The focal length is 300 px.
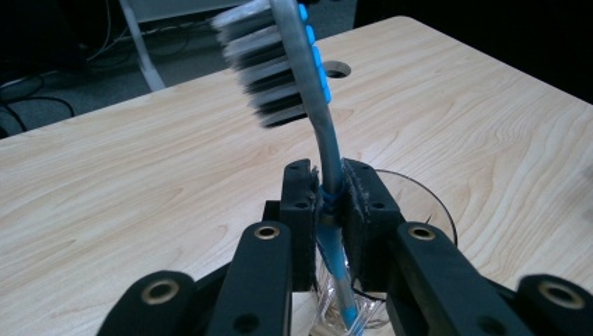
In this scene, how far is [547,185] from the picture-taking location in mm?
325

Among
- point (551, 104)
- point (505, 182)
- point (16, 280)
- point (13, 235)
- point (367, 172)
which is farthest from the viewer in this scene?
point (551, 104)

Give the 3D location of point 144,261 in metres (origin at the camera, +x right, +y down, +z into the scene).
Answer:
(-0.127, 0.077, 0.253)

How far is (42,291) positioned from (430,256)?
0.292 meters

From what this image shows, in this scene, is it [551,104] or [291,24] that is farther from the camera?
[551,104]

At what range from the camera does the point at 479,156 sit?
35.0 cm

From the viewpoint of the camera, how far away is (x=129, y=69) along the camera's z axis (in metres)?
1.574

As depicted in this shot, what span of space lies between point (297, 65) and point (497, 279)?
274 mm

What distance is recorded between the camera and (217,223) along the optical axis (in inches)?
10.99

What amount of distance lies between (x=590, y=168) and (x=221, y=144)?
422mm

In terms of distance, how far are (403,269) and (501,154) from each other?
36.1 cm

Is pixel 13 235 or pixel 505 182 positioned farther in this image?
pixel 505 182

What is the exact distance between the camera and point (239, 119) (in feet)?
1.226

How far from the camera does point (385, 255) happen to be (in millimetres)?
80

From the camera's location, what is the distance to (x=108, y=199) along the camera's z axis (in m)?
0.290

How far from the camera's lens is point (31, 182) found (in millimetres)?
299

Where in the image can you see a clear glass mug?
(420, 203)

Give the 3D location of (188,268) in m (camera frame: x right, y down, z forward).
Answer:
(-0.090, 0.083, 0.251)
